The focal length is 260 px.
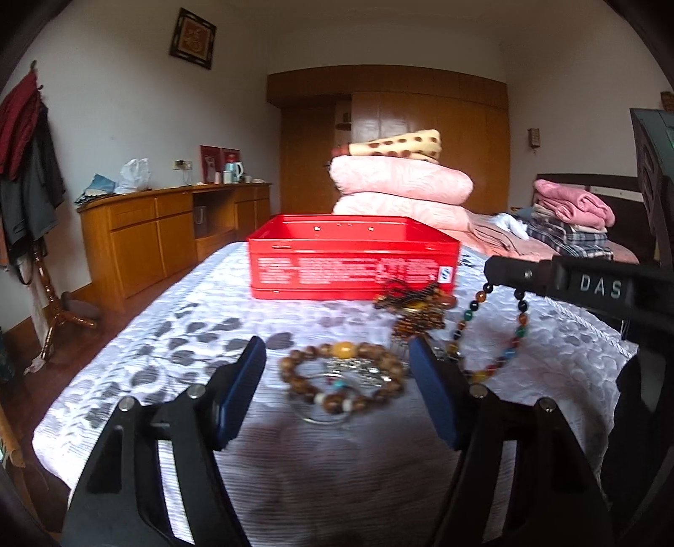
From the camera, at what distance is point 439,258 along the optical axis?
273mm

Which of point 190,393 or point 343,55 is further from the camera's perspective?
point 343,55

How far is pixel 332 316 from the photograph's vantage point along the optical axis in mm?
247

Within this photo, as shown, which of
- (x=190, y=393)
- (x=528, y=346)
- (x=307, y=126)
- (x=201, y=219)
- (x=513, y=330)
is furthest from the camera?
(x=307, y=126)

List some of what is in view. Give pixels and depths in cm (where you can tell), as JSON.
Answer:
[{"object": "open red tin box", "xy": [350, 261], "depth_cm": 26.8}, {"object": "brown wooden bracelet", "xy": [341, 375]}, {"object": "wooden sideboard", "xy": [169, 232], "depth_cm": 147.3}]

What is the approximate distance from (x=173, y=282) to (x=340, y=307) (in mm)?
1707

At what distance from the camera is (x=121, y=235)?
1.079m

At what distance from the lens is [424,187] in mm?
1029

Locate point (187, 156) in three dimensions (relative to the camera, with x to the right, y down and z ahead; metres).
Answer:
(-1.466, -1.167, 2.013)

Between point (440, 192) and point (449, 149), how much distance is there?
2674 millimetres

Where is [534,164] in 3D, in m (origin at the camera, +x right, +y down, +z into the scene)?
(2.315, -1.327, 2.186)

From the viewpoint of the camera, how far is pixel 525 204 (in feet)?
8.222

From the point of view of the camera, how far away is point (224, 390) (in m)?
0.074

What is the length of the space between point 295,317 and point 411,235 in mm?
292

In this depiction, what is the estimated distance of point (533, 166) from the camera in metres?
2.204

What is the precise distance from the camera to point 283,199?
4200 mm

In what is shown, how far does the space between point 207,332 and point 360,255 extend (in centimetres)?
16.8

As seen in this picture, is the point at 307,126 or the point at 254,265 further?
the point at 307,126
